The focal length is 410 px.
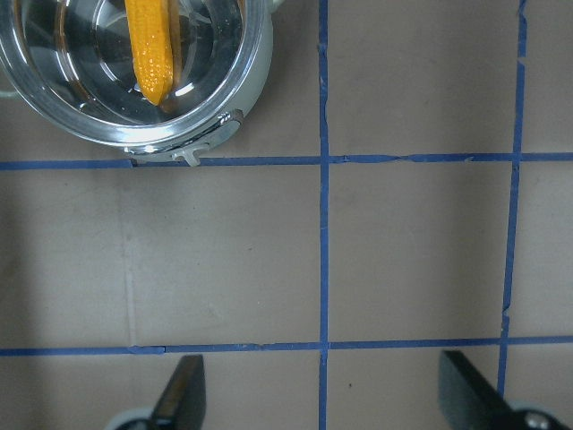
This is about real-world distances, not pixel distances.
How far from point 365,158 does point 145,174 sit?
27.0 centimetres

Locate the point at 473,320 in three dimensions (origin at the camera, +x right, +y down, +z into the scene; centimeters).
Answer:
(23.7, 14.1, 54.0)

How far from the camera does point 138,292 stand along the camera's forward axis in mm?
525

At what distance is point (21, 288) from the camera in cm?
52.1

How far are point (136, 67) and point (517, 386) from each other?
61.2cm

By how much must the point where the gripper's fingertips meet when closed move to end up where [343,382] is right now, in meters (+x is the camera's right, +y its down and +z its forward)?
(0.057, 0.165, 0.389)

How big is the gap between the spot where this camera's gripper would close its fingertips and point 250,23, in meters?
0.304

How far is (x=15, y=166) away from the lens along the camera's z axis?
499 millimetres

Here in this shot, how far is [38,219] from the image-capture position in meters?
0.509

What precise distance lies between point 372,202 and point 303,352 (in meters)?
0.215

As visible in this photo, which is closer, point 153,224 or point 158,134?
point 158,134

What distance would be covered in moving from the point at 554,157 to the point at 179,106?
455 millimetres

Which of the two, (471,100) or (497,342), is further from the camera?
(497,342)

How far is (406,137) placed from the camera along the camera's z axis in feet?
1.655

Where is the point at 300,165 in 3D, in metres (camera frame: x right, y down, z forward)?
(0.010, -0.057, 0.507)

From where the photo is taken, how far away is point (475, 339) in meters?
0.545

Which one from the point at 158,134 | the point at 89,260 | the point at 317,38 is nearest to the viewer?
the point at 158,134

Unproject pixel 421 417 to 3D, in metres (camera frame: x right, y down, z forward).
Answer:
(0.175, 0.277, 0.558)

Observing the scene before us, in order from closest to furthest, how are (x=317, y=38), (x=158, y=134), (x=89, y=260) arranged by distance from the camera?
1. (x=158, y=134)
2. (x=317, y=38)
3. (x=89, y=260)

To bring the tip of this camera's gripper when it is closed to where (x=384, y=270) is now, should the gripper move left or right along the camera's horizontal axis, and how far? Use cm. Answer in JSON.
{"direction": "right", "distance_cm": 10.7}

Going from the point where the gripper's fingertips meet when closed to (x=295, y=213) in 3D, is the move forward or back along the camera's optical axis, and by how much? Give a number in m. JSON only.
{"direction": "forward", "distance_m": 0.356}

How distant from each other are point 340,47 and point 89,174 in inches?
13.32

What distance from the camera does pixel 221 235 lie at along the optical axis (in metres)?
0.517

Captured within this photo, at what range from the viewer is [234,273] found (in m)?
0.524

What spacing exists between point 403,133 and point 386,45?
0.343 feet

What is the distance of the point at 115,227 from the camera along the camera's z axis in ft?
1.682
